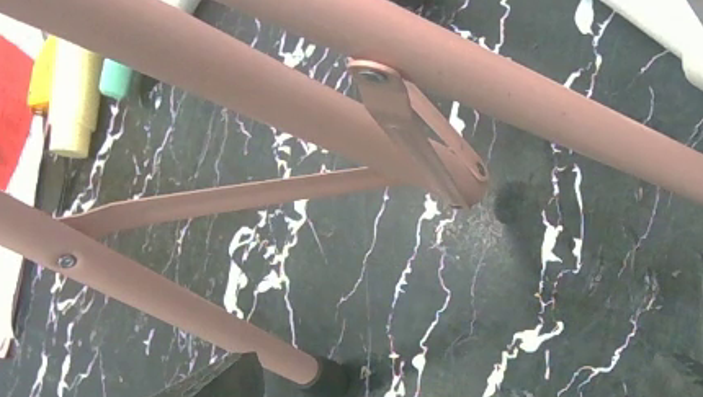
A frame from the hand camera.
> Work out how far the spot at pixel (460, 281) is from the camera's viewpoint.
11.9 inches
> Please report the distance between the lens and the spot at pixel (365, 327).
13.2 inches
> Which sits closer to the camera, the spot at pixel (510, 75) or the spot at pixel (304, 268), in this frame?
The spot at pixel (510, 75)
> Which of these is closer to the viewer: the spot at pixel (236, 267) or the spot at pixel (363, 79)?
The spot at pixel (363, 79)
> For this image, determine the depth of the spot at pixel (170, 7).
7.3 inches
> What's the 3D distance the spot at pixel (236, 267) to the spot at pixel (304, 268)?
2.3 inches
